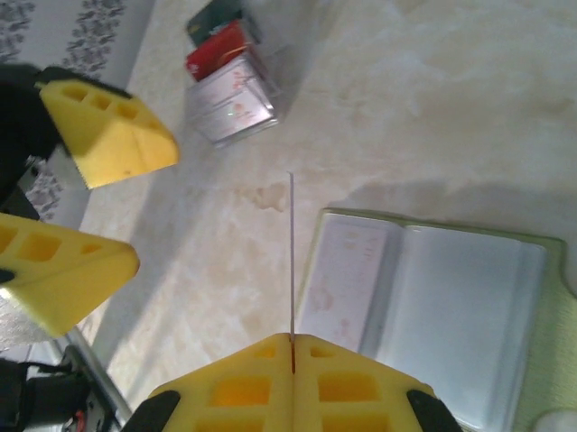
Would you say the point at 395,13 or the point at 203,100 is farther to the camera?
the point at 203,100

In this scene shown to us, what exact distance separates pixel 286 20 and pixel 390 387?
1.325ft

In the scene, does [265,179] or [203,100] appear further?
[203,100]

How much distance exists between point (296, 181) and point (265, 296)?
0.103 metres

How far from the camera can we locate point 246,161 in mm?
371

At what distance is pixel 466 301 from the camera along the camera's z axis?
0.193m

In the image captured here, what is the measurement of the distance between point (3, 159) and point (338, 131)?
0.731 ft

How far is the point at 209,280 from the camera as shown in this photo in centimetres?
36.3

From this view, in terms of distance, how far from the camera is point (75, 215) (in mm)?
735

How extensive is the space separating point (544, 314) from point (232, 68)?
0.305 metres

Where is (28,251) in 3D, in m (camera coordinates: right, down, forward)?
(-0.084, 0.011, 0.114)

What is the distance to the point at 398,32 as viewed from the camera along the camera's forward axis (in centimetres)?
27.8

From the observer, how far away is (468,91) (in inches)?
8.96

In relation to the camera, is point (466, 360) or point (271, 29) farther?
point (271, 29)

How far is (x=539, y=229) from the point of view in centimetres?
18.4

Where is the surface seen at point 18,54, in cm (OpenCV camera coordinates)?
(-48.5, -29.0, 63.6)

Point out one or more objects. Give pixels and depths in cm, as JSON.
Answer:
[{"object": "card holder", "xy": [469, 298], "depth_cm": 19.2}]

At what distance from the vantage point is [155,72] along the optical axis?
61.5cm
